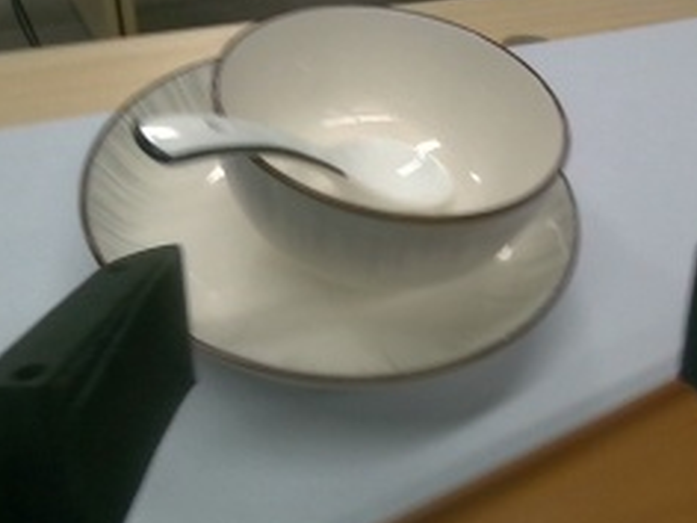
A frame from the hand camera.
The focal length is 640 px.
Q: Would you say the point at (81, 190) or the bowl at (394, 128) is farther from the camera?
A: The bowl at (394, 128) lies farther out.
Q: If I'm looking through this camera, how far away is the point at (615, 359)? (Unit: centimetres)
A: It's 23.6 centimetres away.
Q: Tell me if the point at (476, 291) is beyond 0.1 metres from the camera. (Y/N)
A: Y
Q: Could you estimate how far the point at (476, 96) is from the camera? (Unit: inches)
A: Maybe 9.2 inches.
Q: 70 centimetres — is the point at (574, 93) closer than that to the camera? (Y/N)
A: Y
